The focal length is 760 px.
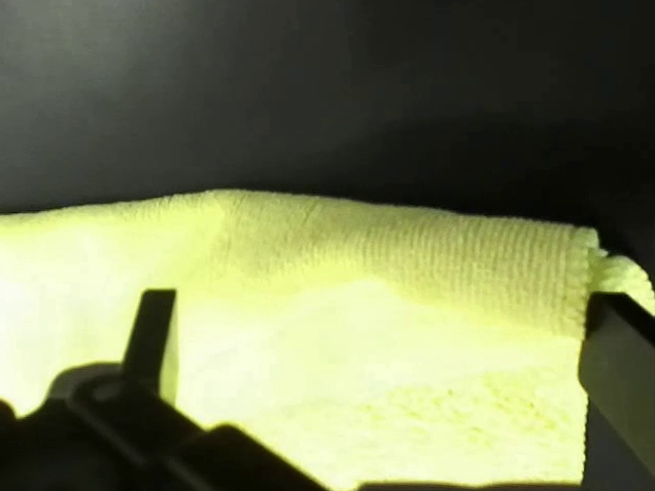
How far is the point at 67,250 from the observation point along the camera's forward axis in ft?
0.82

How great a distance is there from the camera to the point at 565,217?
0.19 meters

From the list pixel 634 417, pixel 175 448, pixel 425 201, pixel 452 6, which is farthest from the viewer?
pixel 425 201

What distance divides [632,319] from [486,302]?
0.138 ft

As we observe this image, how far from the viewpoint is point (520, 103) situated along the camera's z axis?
185mm

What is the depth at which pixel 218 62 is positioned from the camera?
0.21 m

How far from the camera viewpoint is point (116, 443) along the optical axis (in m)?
0.10

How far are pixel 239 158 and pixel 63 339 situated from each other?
10.2cm

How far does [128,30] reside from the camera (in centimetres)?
21.7

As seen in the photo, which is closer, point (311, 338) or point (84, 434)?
point (84, 434)

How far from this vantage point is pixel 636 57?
0.17 meters

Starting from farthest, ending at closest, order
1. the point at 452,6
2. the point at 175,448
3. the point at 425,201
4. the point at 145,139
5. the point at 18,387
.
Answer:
1. the point at 18,387
2. the point at 145,139
3. the point at 425,201
4. the point at 452,6
5. the point at 175,448

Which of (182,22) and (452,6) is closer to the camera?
(452,6)

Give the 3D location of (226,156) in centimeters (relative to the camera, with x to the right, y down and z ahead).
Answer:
(-3.0, -2.7, 22.3)

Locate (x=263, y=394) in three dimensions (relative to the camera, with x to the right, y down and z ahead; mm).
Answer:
(-21, 47, 239)

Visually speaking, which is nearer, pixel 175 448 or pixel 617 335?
pixel 175 448

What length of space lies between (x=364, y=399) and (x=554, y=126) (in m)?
0.10

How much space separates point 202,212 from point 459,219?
0.256ft

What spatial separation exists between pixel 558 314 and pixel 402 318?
0.04 metres

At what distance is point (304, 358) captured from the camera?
8.90 inches

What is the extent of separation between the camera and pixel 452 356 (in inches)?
8.24

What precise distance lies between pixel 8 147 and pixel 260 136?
0.10 m

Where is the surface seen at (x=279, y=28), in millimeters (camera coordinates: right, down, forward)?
(-13, -58, 199)
